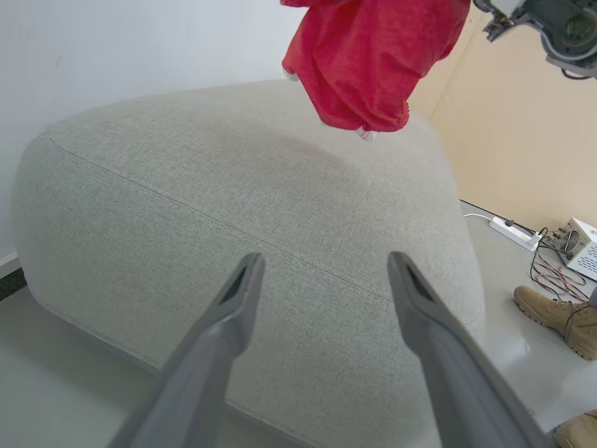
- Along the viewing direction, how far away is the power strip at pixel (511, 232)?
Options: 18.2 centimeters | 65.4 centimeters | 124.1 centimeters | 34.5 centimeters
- 124.1 centimeters
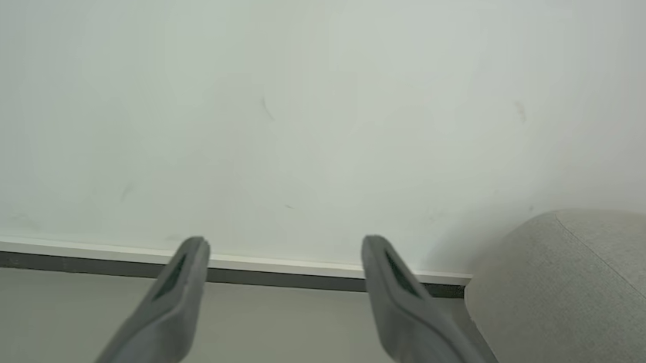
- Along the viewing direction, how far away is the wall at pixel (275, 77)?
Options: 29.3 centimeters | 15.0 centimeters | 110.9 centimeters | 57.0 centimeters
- 57.0 centimeters
